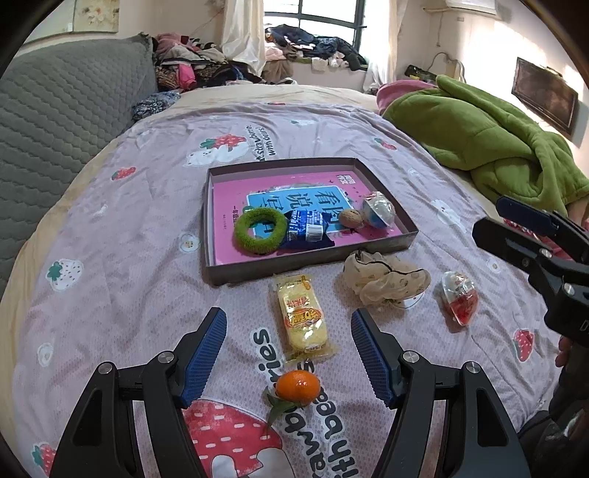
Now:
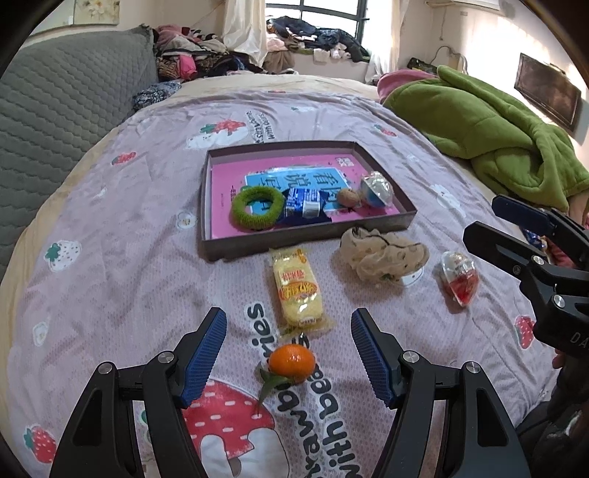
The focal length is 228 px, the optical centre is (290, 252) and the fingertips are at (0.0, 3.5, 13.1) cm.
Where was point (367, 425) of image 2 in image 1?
[370, 443]
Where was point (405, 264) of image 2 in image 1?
[407, 290]
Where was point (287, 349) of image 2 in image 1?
[293, 375]
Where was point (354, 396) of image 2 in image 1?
[357, 417]
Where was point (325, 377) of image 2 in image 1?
[330, 400]
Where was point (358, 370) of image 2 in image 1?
[361, 392]
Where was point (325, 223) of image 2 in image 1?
[328, 247]
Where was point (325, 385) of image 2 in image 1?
[330, 407]
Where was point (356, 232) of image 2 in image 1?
[359, 257]
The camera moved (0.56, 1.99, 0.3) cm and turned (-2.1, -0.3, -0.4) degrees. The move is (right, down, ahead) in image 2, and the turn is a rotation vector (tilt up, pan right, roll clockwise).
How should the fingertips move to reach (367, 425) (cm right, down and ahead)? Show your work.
In image 1: (370, 443)
Lens distortion: too large to triangulate
Depth ≈ 14.7 cm
Right of the camera ≈ 6.7 cm
Down from the camera ≈ 15.0 cm
Offset = (right, down, depth) - fingertips = (6.7, 15.0, 14.7) - (0.0, 3.5, 13.1) = (6.7, 11.5, 1.6) cm
Would closing now pinch that exact spot? no
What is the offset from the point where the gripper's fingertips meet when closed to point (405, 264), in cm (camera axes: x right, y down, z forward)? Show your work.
In image 1: (407, 290)
Lens distortion: too large to triangulate
Depth ≈ 19.8 cm
Right of the camera ≈ 11.0 cm
Down from the camera ≈ 1.2 cm
Offset = (right, down, depth) - fingertips = (11.0, 1.2, 19.8) - (0.0, 3.5, 13.1) = (11.0, -2.3, 6.7) cm
Would closing now pinch that exact spot? no
